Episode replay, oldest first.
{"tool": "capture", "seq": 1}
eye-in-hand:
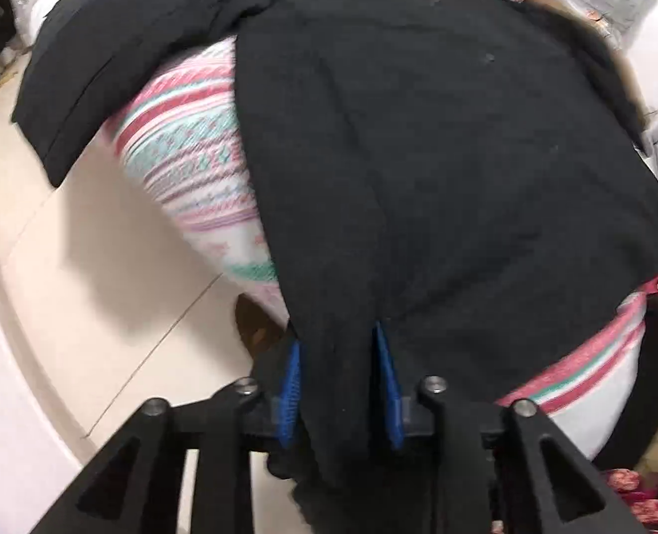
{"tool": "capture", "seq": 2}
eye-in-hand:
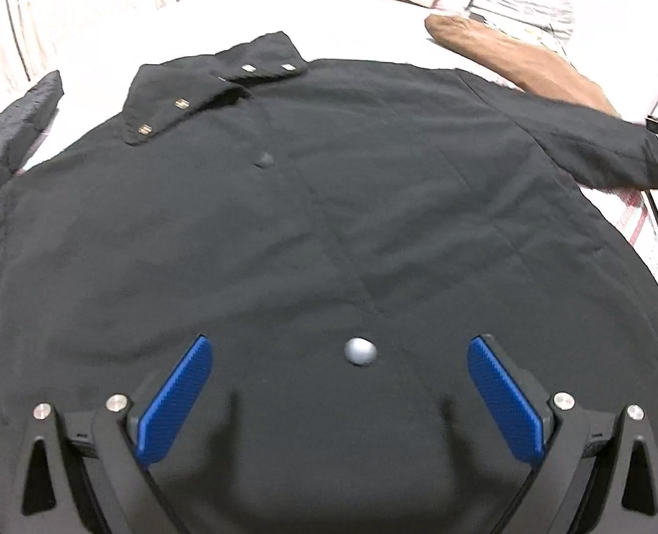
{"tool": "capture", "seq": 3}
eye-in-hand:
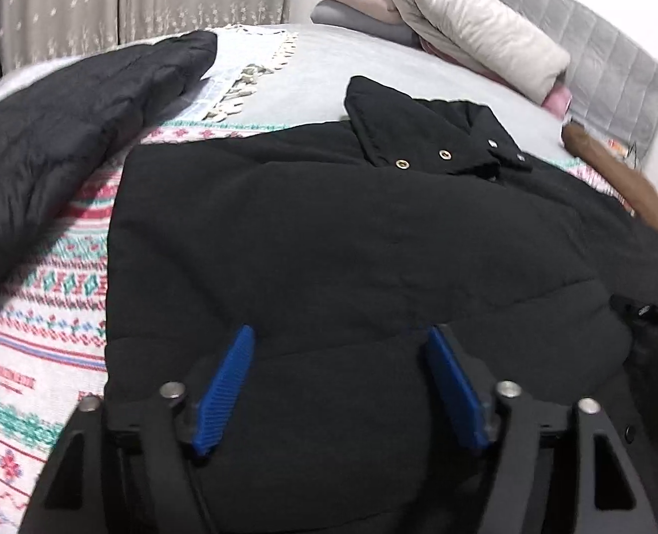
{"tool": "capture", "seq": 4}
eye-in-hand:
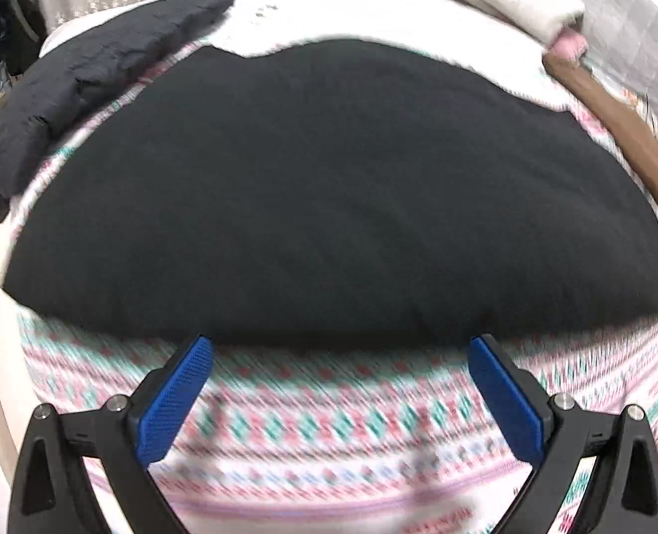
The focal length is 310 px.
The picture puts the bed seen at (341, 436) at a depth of 143 mm.
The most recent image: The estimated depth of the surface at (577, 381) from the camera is 157 mm.
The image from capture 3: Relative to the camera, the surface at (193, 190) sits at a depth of 149 mm.
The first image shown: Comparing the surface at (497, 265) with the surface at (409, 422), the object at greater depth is the surface at (497, 265).
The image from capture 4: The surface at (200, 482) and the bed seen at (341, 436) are 80 mm apart.
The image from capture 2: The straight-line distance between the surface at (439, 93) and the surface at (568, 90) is 359 mm.
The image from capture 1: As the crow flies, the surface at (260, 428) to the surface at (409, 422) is 37 mm.
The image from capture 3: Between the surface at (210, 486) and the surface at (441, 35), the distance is 1398 mm.
